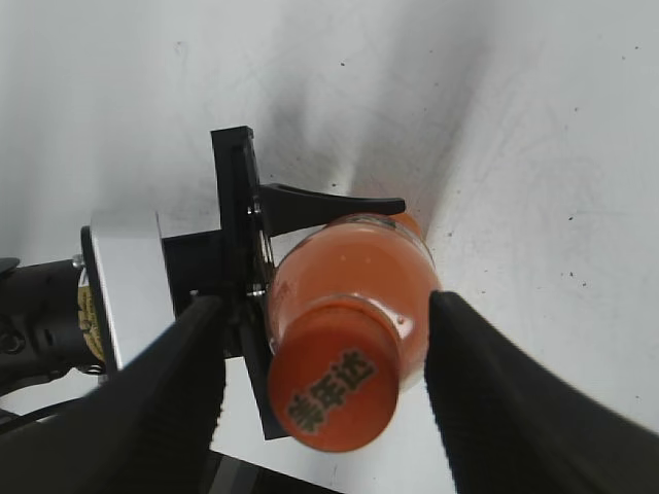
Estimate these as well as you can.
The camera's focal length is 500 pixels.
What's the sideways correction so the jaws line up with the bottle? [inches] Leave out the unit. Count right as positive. +0.3
